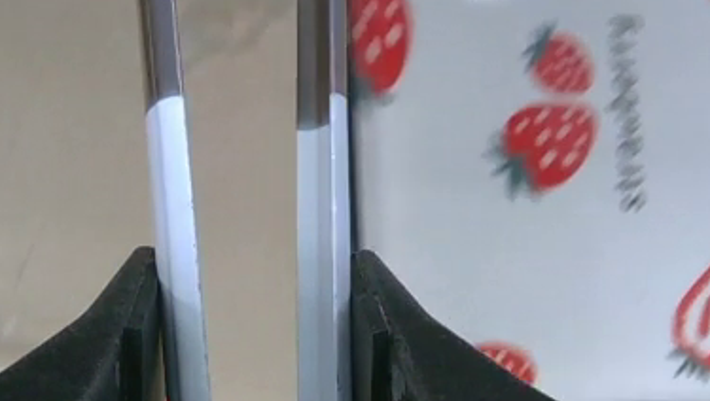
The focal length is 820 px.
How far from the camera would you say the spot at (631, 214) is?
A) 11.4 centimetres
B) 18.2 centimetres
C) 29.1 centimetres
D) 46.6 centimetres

D) 46.6 centimetres

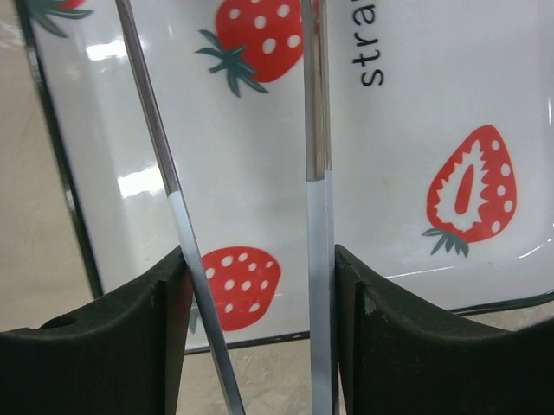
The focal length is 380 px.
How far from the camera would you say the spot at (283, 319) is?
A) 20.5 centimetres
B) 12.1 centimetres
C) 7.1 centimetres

A) 20.5 centimetres

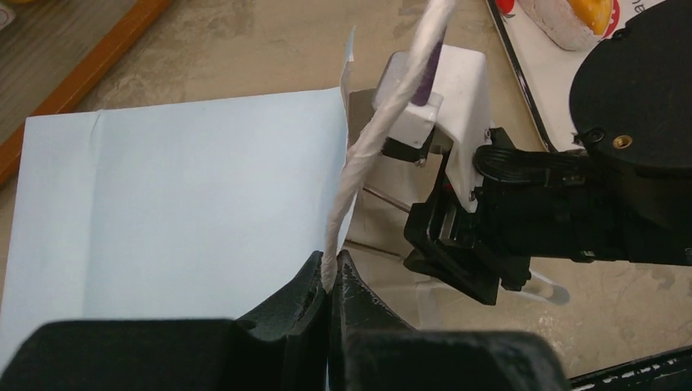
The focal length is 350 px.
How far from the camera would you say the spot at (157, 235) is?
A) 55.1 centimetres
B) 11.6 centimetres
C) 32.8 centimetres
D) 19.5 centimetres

C) 32.8 centimetres

